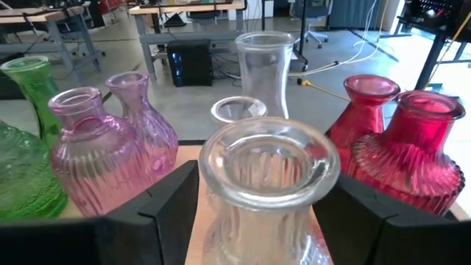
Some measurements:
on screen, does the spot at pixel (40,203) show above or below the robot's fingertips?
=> below
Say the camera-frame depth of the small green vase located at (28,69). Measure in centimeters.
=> 21.2
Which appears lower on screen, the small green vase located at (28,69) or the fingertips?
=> the fingertips
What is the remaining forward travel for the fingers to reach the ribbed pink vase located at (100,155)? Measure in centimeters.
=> 4.6
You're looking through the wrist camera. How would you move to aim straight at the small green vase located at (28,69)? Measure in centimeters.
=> 19.5 to the left; 3.3 up
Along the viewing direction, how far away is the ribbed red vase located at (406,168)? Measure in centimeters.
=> 13.4
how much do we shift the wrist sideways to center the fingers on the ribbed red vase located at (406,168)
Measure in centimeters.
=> 8.6 to the right
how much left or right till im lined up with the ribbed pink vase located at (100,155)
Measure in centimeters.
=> 10.0 to the left
